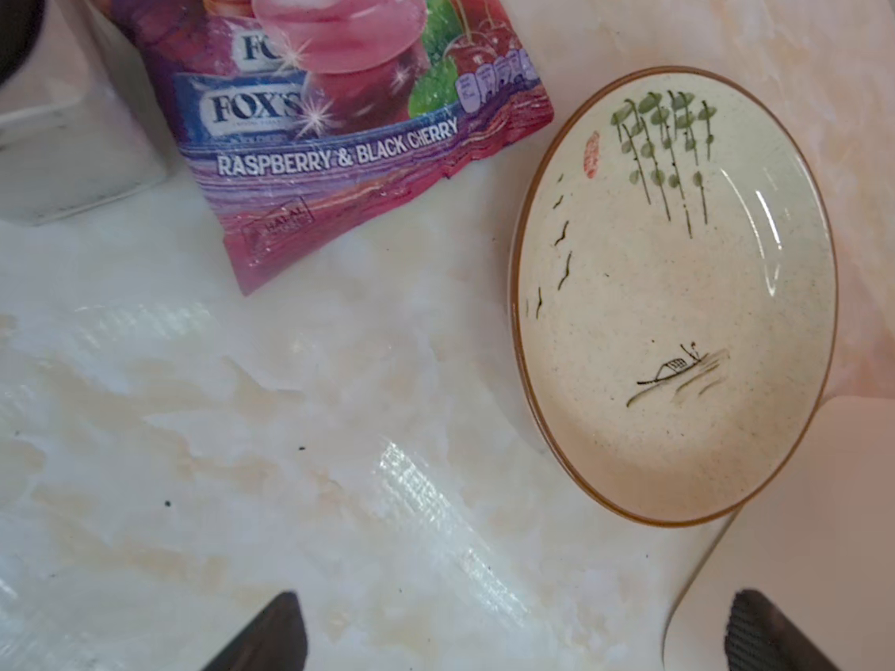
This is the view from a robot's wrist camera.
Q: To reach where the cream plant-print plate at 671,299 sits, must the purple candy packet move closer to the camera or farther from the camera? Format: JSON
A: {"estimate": "farther"}
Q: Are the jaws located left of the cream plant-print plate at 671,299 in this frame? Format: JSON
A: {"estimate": true}
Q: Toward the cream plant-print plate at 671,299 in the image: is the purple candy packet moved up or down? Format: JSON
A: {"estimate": "down"}
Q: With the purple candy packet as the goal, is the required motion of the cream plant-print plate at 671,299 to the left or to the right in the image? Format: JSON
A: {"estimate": "left"}
